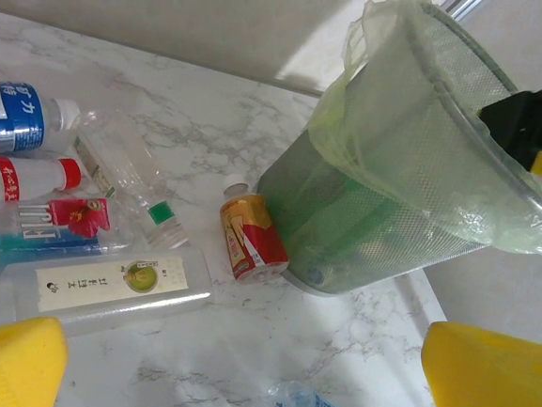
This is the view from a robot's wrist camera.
Pushing the bin seen at <392, 178> from its right side in the image, would it travel toward the edge or the middle of the photo?
=> the middle
Reading the image line by line, starting at the top like a page of text, which of the orange-red bottle seen at <252, 235> or the blue-label bottle seen at <7, 116> comes later?
=> the orange-red bottle
If a vertical line is drawn on the image halfway between the blue-label bottle seen at <7, 116> and the orange-red bottle seen at <252, 235>, is the orange-red bottle seen at <252, 235> to its right or left?
=> right
If a vertical line is drawn on the image halfway between the orange-red bottle seen at <252, 235> and the blue-label bottle seen at <7, 116>, is the blue-label bottle seen at <7, 116> to its left or right?
=> left
Would the NumPy slice img[:, img.shape[1] // 2:] include the part of the bin seen at <392, 178>?
=> yes
